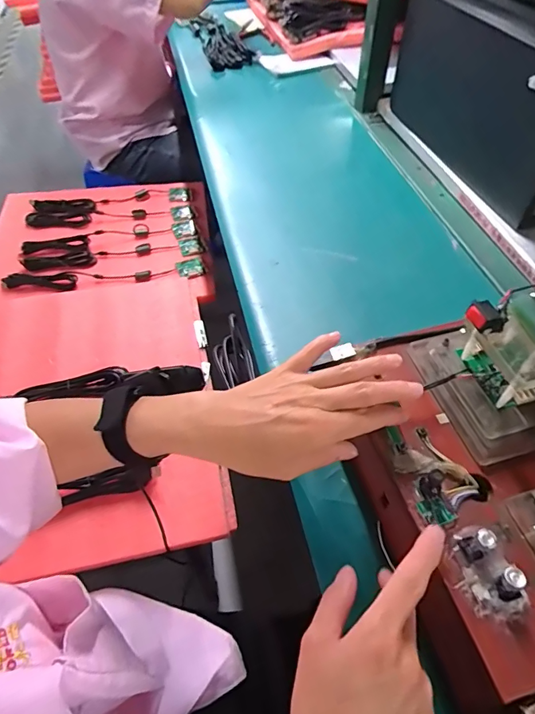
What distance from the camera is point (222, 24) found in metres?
1.18

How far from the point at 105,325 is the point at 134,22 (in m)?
0.72

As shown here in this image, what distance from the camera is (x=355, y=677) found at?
0.22m

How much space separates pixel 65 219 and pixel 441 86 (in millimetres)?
851

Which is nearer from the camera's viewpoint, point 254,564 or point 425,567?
point 425,567

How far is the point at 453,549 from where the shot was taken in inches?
10.67

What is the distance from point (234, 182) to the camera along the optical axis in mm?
1001

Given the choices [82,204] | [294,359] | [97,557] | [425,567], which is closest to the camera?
[425,567]

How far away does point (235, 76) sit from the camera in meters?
0.98

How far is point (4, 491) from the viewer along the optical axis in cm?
28.7

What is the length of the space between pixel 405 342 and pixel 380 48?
674mm

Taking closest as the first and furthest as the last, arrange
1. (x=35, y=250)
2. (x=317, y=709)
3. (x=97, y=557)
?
(x=317, y=709) < (x=97, y=557) < (x=35, y=250)

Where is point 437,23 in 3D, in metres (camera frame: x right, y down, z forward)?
(0.262, -0.512, 0.661)

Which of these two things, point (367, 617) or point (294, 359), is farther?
point (294, 359)

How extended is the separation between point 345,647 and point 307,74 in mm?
1106

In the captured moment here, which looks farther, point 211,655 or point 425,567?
point 211,655

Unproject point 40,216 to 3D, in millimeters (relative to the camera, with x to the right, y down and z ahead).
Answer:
(-545, -337, 1036)

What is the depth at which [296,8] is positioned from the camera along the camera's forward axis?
3.160ft

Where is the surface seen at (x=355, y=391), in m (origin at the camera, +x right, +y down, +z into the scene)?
(0.058, 0.023, 0.281)

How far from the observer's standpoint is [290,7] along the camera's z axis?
3.177 ft

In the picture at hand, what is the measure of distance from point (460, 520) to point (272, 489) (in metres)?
0.45

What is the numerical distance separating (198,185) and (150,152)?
17.2 centimetres

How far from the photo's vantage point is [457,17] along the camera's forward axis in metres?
0.63
